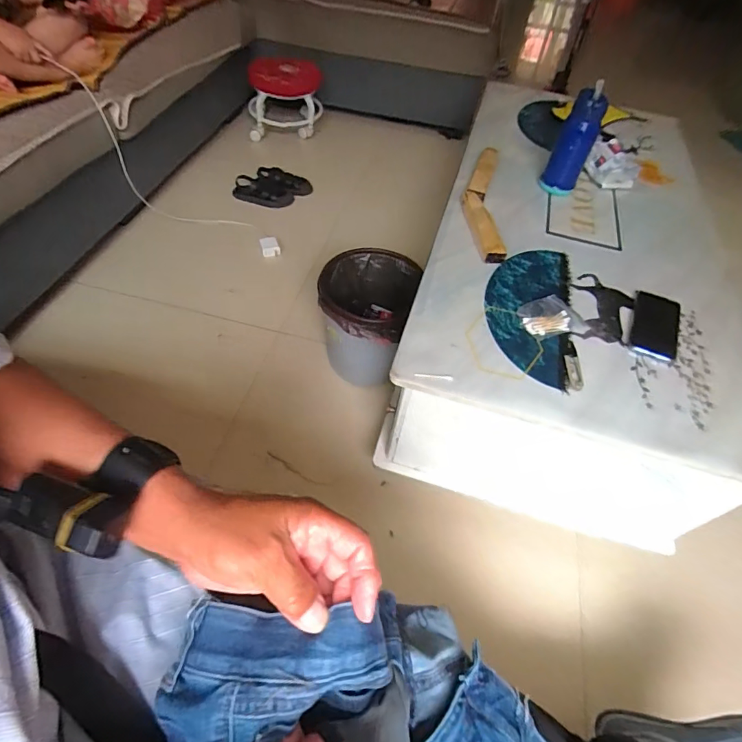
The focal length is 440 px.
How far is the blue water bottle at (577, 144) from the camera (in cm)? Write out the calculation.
Opposite edges: (602, 79), (550, 194)
Physical size parallel to the image plane ≈ 28.2 cm
Apparent size = √((602 − 550)² + (194 − 79)²) = 126 px
Depth = focal length × physical size ÷ apparent size = 440 × 28.2 ÷ 126 = 98.5 cm
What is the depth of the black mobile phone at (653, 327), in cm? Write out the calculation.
Opposite edges: (660, 296), (650, 357)
Physical size parallel to the image plane ≈ 11.0 cm
Apparent size = √((660 − 650)² + (357 − 296)²) = 62 px
Depth = focal length × physical size ÷ apparent size = 440 × 11.0 ÷ 62 = 78.1 cm
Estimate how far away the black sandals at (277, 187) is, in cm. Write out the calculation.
Opposite edges: (238, 175), (311, 193)
Physical size parallel to the image plane ≈ 27.6 cm
Apparent size = √((311 − 238)² + (193 − 175)²) = 75 px
Depth = focal length × physical size ÷ apparent size = 440 × 27.6 ÷ 75 = 161.9 cm
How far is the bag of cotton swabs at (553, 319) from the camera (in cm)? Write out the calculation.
Opposite edges: (520, 322), (581, 317)
Physical size parallel to the image plane ≈ 10.7 cm
Apparent size = √((581 − 520)² + (322 − 317)²) = 61 px
Depth = focal length × physical size ÷ apparent size = 440 × 10.7 ÷ 61 = 77.2 cm
